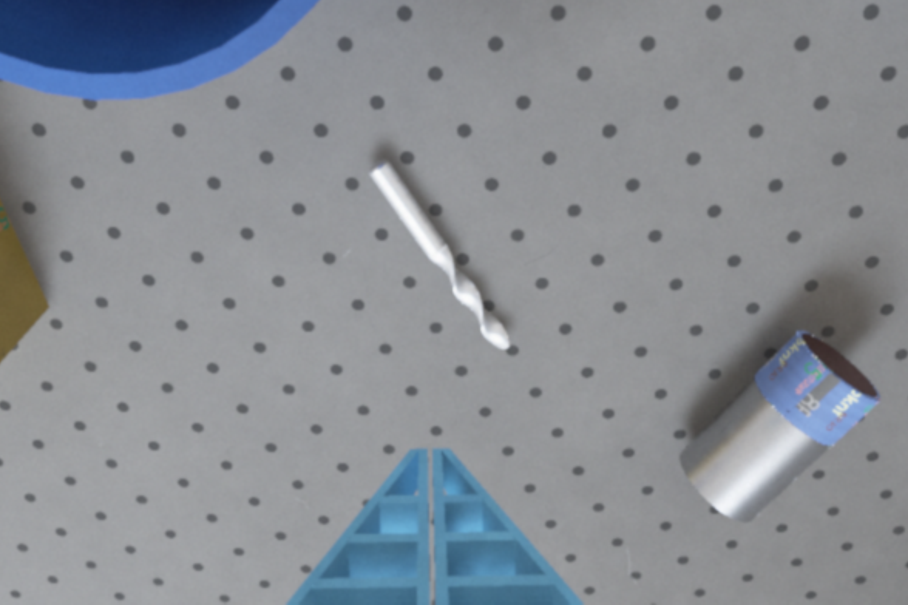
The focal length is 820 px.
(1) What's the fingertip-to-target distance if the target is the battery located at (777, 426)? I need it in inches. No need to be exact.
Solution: 4
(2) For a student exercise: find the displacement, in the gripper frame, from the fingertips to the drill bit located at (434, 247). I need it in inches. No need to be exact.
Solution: 0 to the right; 1 up; 3 forward
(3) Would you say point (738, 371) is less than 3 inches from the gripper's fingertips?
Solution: No.
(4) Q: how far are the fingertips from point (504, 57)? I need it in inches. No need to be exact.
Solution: 4
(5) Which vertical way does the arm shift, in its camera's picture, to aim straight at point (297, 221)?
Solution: up
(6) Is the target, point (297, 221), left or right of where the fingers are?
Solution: left
